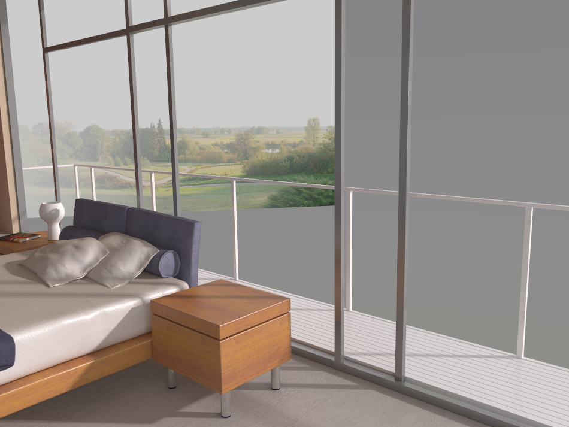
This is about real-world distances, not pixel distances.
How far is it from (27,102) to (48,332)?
72.2ft

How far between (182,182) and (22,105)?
729 cm

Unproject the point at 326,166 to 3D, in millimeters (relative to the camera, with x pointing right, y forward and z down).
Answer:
(1935, 24361, -2142)

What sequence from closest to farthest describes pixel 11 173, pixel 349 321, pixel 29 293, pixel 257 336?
1. pixel 257 336
2. pixel 29 293
3. pixel 349 321
4. pixel 11 173

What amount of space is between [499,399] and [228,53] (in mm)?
21749

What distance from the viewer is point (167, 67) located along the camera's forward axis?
4.28 meters

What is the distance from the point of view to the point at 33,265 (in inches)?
146

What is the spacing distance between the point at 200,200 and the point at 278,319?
21.0 meters

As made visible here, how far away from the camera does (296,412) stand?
2970 mm

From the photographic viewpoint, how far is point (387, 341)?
3.73 m

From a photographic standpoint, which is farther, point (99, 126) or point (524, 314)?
point (99, 126)

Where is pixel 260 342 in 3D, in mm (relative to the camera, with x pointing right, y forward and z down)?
(-134, 3007, 732)

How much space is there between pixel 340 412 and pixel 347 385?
0.32 meters

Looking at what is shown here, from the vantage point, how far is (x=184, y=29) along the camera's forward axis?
2243 centimetres

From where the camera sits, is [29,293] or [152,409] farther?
[29,293]

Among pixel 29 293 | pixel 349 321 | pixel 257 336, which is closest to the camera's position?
pixel 257 336

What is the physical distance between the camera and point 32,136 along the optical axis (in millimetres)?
22231

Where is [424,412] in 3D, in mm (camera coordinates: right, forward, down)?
(777, 2956, 1104)

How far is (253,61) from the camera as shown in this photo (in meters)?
23.1

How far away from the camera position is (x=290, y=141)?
2392 cm

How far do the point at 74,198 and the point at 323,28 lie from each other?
13.2m

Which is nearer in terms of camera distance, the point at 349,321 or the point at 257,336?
the point at 257,336

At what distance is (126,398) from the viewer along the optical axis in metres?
3.14
